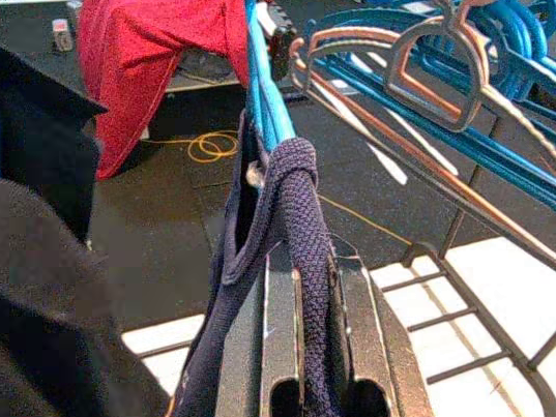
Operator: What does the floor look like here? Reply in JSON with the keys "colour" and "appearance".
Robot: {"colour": "dark grey or black", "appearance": "flat, with seams like mats or tiles"}
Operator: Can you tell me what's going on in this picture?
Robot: A gripper is at a piece of dark clothing on a blue hanger, with more garments and empty hangers hanging nearby.
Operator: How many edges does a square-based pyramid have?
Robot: Eight edges
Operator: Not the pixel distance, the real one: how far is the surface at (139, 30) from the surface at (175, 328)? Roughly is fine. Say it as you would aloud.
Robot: twenty-nine inches
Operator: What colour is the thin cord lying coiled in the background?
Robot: Yellow-orange
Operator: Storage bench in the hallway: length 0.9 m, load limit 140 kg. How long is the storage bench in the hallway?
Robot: 0.9 m
